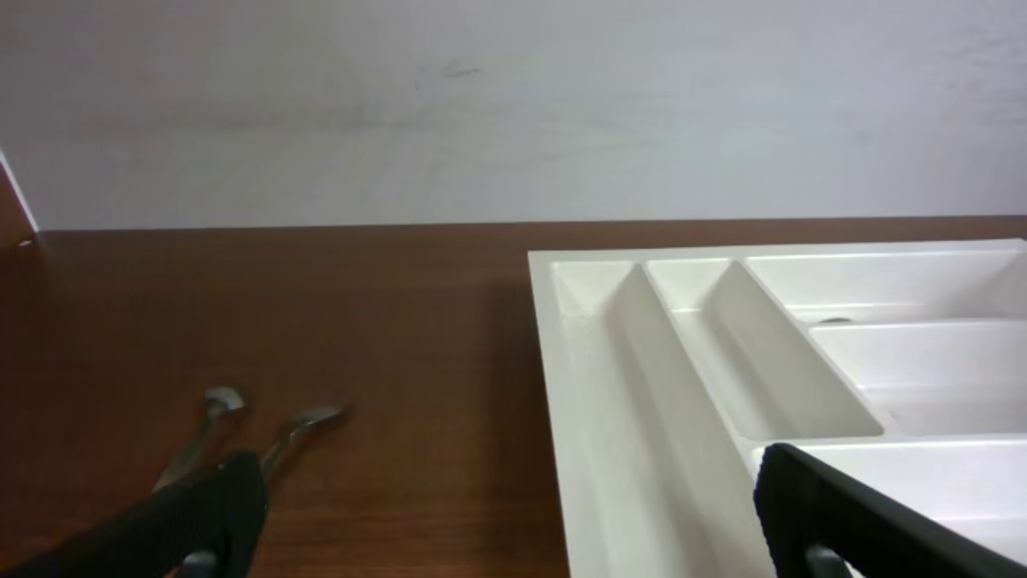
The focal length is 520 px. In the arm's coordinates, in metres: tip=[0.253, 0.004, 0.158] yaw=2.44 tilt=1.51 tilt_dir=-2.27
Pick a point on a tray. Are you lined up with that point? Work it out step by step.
Tray: pixel (764, 358)
Going straight down, the gripper lands: below the image
Gap right in the image ~ 0.180 m
Gap up in the image ~ 0.238 m
Image right, in the arm's axes = (cos(yaw), sin(yaw)) = (cos(2.44), sin(2.44)) = (-0.764, 0.645)
Image up, in the arm's axes = (-sin(yaw), cos(yaw)) = (-0.645, -0.764)
Move = gap right * image right + gap up * image up = 0.180 * (-0.764, 0.645) + 0.238 * (-0.645, -0.764) = (-0.291, -0.066) m
New position = tip + move = (0.253, 0.004) + (-0.291, -0.066) = (-0.038, -0.062) m
Length of the move = sqrt((-0.291)**2 + (-0.066)**2) = 0.298 m
Lined up (within 0.02 m)? 0.298 >= 0.02, so no
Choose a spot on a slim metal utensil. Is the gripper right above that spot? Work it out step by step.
Slim metal utensil: pixel (227, 402)
Going straight down, the gripper lands: below the image
Gap right in the image ~ -0.197 m
Gap up in the image ~ 0.201 m
Image right, in the arm's axes = (cos(yaw), sin(yaw)) = (cos(2.44), sin(2.44)) = (-0.764, 0.645)
Image up, in the arm's axes = (-sin(yaw), cos(yaw)) = (-0.645, -0.764)
Move = gap right * image right + gap up * image up = -0.197 * (-0.764, 0.645) + 0.201 * (-0.645, -0.764) = (0.021, -0.281) m
New position = tip + move = (0.253, 0.004) + (0.021, -0.281) = (0.274, -0.277) m
Length of the move = sqrt(0.021**2 + (-0.281)**2) = 0.282 m
Lined up (within 0.02 m)? 0.282 >= 0.02, so no
